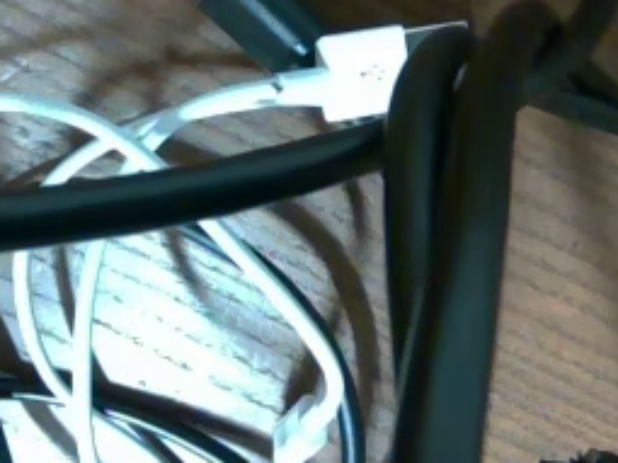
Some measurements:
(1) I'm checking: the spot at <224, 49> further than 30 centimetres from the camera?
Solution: no
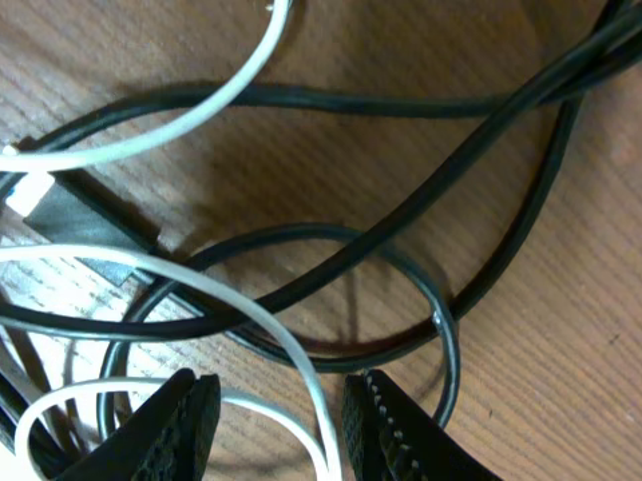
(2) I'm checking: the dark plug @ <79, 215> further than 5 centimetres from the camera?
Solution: yes
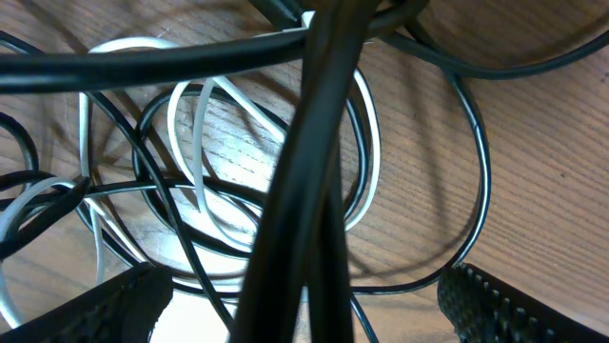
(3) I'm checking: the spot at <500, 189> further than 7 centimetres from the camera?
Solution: yes
